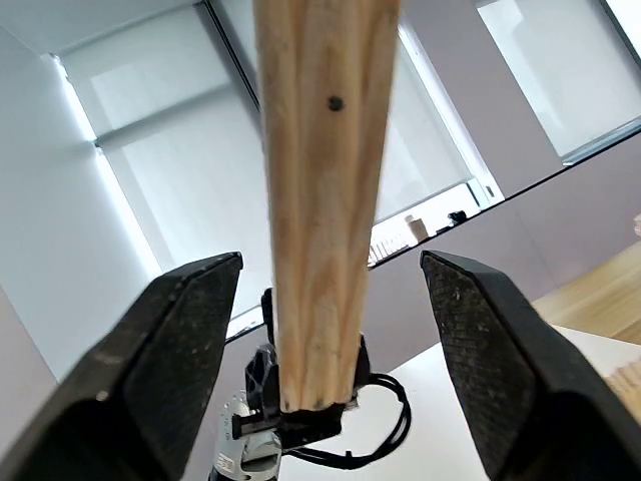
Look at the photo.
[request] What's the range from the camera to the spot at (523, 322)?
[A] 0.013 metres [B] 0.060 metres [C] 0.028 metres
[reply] B
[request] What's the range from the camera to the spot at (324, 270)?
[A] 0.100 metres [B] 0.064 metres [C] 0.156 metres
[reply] A
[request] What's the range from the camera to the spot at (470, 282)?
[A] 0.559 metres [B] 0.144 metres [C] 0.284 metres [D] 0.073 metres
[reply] D
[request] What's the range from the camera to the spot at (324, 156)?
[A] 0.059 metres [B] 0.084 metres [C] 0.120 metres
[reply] B
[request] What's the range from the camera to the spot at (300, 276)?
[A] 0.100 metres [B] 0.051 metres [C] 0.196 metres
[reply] A
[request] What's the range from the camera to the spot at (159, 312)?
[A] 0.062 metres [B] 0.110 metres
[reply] A
